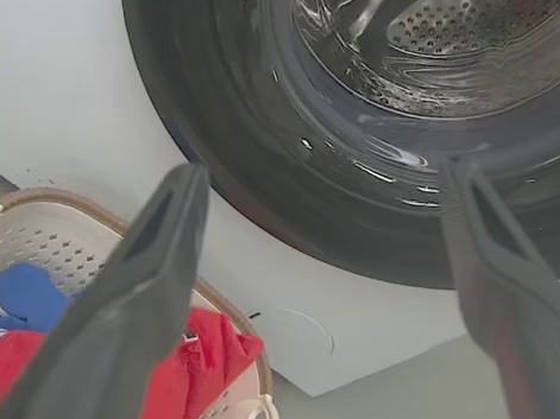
Q: Distance of the door at (187, 24) relative to point (479, 118)?
[A] 778 millimetres
[B] 390 millimetres
[C] 551 millimetres
[D] 276 millimetres
A: D
Q: Please compute the straight-line distance between point (272, 197) and point (11, 207).
[A] 54 millimetres
[B] 207 millimetres
[C] 106 millimetres
A: B
Q: So how far away from us is the door at (187, 24) in this picture?
[A] 434 millimetres
[B] 2940 millimetres
[C] 1554 millimetres
[D] 822 millimetres
A: A
Q: From the camera, how far is point (227, 183)?
[A] 235 millimetres
[B] 49 millimetres
[C] 107 millimetres
[D] 516 millimetres
A: D
Q: Find the distance between point (11, 207) and the camera.
[A] 880 millimetres
[B] 487 millimetres
A: B
Q: What is the distance between the camera and point (479, 118)?
[A] 523 millimetres
[B] 1132 millimetres
A: A
Q: Work out how far point (366, 221) is from the camera's viewpoint.
[A] 511 millimetres
[B] 973 millimetres
A: A
Q: How far into the scene is point (272, 197), counting from the camera?
[A] 514 millimetres
[B] 1080 millimetres
A: A
